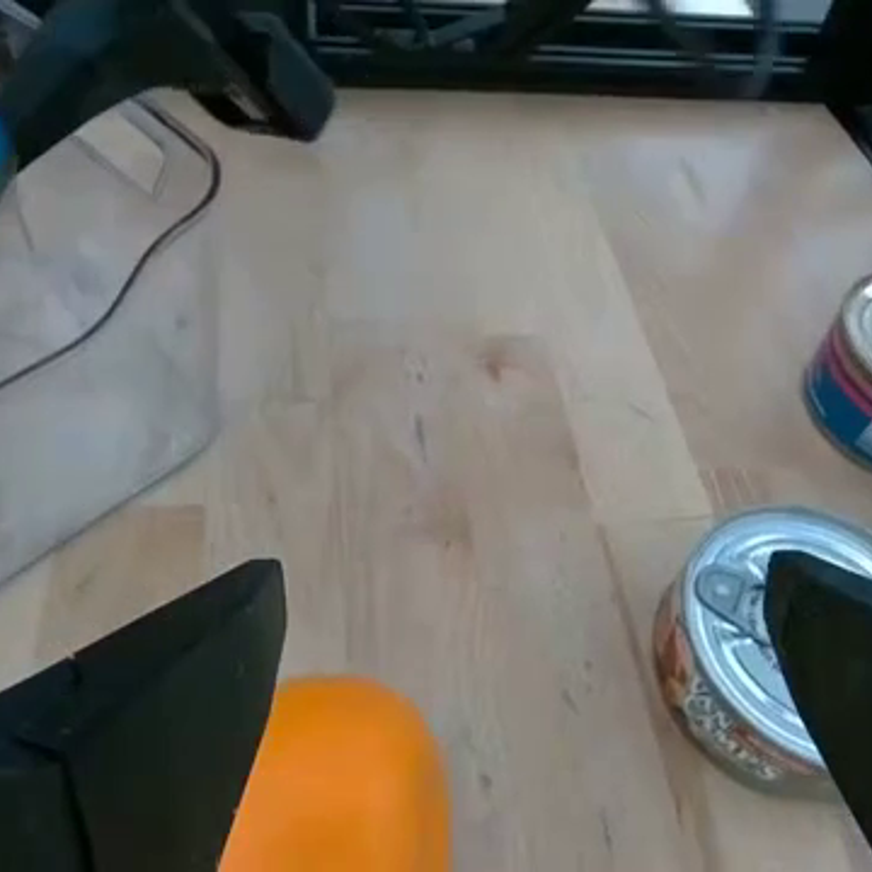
Q1. Compute the lateral displacement of the orange from the center of the fingertips. Answer in m. Use signs: + is right.
A1. -0.032

Q2. how far is the tuna can at (715, 655) away from the gripper tips
Answer in m.
A2. 0.139

Q3. What vertical jog, in the gripper's own frame, puts the fingertips in line with the orange (m)? Use signs: + is up.
A3. -0.067

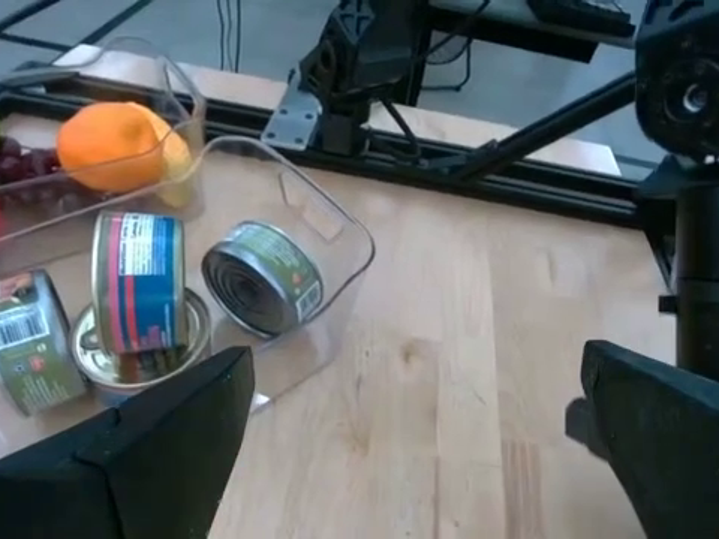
Q4. Compute the lateral displacement of the orange at (108, 150) from the center of the fingertips. Answer in m. Use signs: + is right.
A4. -0.213

Q5. how far is the tuna can at (23, 327) away from the gripper tips
Answer in m.
A5. 0.250

Q6. What vertical jog, in the gripper's own frame, puts the fingertips in line with the orange at (108, 150) (m)? Positive means up.
A6. 0.019

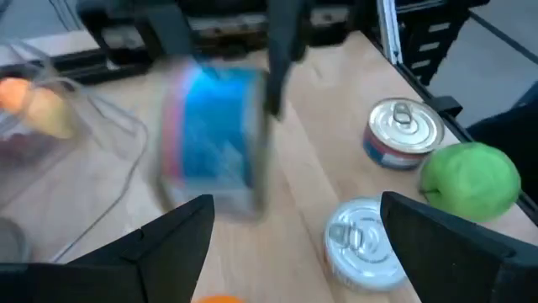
Q7. Compute the lateral displacement of the tuna can at (215, 118) from the center of the fingertips. Answer in m. Use signs: + is right.
A7. -0.033

Q8. how far is the green fruit away from the gripper tips
Answer in m.
A8. 0.215

Q9. What vertical jog, in the gripper's own frame, puts the fingertips in line with the tuna can at (215, 118) (m)? Positive means up.
A9. 0.031

